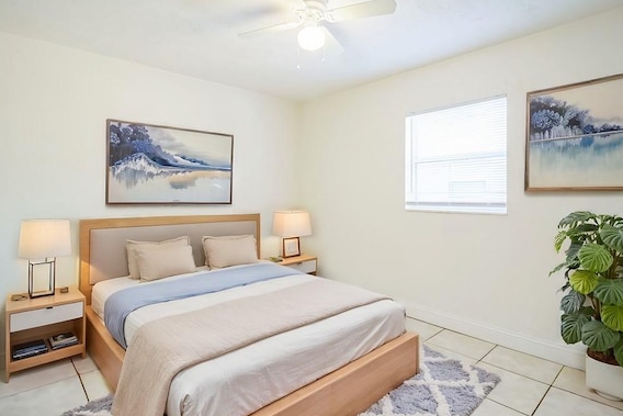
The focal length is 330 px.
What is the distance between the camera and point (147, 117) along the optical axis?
3384 millimetres

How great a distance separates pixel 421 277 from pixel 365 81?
7.37 ft

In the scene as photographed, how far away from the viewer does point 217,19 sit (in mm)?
2443

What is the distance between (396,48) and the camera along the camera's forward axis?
2.94 m

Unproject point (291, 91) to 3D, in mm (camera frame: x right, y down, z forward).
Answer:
(-257, -1473, 4217)

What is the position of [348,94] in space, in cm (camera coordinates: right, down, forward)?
(45, -139, 409)

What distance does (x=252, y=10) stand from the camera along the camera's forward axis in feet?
7.63

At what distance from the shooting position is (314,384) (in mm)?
1810

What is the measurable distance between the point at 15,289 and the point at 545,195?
170 inches

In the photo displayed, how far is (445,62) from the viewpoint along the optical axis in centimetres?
320

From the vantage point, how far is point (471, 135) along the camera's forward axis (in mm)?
3161

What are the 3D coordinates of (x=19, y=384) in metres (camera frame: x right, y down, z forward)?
(-2.00, 1.21, 2.33)

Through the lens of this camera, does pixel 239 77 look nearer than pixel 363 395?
No

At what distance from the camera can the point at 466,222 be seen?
3114mm

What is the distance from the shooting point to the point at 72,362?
8.62 ft

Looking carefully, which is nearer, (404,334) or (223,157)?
(404,334)

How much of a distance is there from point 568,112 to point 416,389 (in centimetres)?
230

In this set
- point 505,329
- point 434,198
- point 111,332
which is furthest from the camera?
point 434,198

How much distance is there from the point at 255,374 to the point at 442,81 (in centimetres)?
303

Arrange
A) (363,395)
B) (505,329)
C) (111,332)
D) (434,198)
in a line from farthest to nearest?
(434,198)
(505,329)
(111,332)
(363,395)

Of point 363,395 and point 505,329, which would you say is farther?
point 505,329

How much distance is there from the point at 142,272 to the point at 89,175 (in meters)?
1.04

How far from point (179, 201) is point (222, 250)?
718 mm
